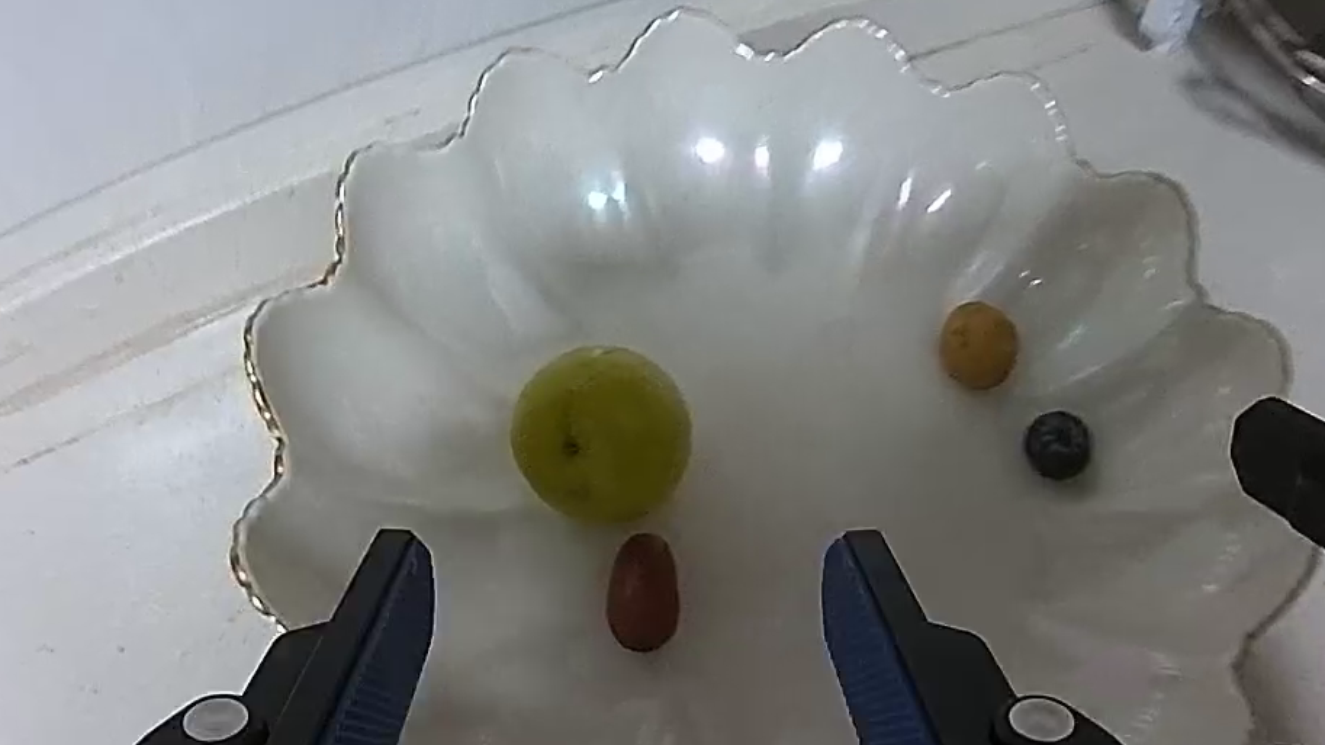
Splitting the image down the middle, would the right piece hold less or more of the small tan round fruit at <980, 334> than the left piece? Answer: more
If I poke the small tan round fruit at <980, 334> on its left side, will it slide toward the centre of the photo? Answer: no
